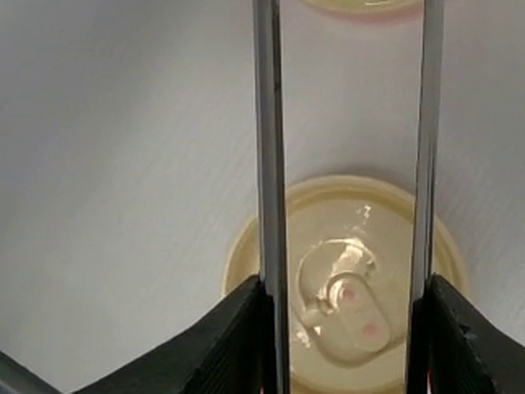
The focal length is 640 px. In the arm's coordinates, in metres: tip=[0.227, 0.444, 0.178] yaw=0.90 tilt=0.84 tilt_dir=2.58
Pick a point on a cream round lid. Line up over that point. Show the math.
Cream round lid: at (350, 223)
Going straight down, the gripper lands at: (386, 228)
Error right in the picture ≈ -0.018 m
Error up in the picture ≈ 0.001 m
Picture right, in the arm's axes = (cos(yaw), sin(yaw)) = (cos(0.90), sin(0.90)) = (0.622, 0.783)
Picture up, in the arm's axes = (-sin(yaw), cos(yaw)) = (-0.783, 0.622)
Move = error right × picture right + error up × picture up = -0.018 × (0.622, 0.783) + 0.001 × (-0.783, 0.622) = (-0.012, -0.013) m
New position = tip + move = (0.227, 0.444) + (-0.012, -0.013) = (0.215, 0.431) m
Length of the move = √((-0.012)² + (-0.013)²) = 0.018 m
Already lined up (within 0.02 m)? 0.018 < 0.02, so yes
